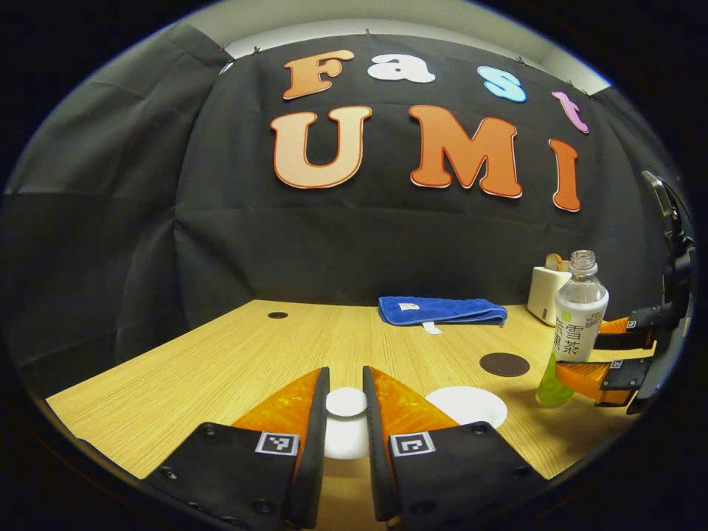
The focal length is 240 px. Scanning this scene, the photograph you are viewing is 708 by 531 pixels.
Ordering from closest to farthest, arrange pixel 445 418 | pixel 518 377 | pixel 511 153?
pixel 445 418
pixel 518 377
pixel 511 153

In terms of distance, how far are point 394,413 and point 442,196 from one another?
659mm

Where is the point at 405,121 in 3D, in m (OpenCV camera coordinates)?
(0.163, -0.495, 0.577)

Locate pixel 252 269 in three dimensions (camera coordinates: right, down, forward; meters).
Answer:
(-0.334, 0.014, 0.726)

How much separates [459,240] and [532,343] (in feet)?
1.284

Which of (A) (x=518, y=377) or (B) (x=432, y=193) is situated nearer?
(A) (x=518, y=377)

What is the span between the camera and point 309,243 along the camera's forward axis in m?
0.696

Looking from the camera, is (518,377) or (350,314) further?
(350,314)

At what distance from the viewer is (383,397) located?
0.340 ft

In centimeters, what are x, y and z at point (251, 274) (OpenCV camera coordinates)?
(-33.9, 3.4, 73.2)

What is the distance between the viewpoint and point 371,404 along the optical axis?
0.311 feet

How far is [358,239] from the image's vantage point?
68.1 cm

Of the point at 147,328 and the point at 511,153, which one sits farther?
the point at 511,153

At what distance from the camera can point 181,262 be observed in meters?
0.628

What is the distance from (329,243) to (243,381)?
0.500 meters

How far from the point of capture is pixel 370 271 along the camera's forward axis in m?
0.703

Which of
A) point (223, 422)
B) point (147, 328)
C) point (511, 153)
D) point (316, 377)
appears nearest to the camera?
point (316, 377)

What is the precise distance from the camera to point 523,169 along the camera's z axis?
1.831ft

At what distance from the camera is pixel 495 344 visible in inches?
16.68

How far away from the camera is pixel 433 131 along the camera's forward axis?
56.9 cm

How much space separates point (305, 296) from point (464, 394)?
606 millimetres

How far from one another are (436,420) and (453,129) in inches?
30.52

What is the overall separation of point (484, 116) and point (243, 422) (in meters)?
0.921
